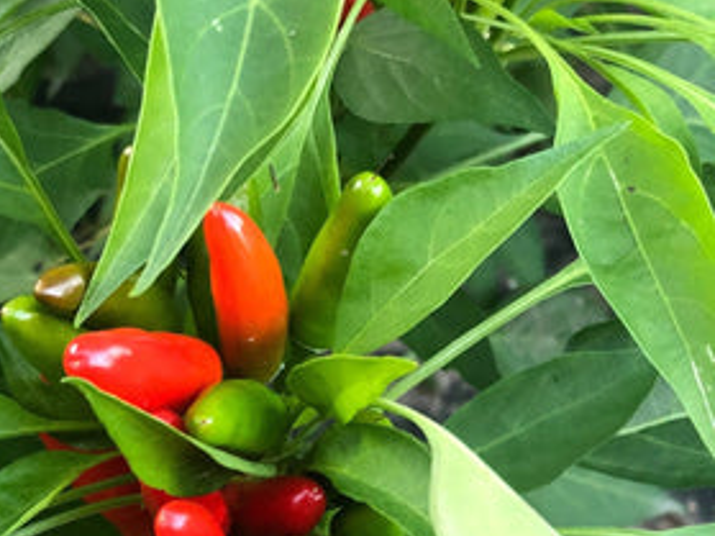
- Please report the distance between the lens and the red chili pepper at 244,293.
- 15.2 inches.
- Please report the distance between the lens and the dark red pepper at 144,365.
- 15.0 inches.
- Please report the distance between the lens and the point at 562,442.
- 17.9 inches.
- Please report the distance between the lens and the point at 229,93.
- 12.3 inches.
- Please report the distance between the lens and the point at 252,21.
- 12.5 inches.
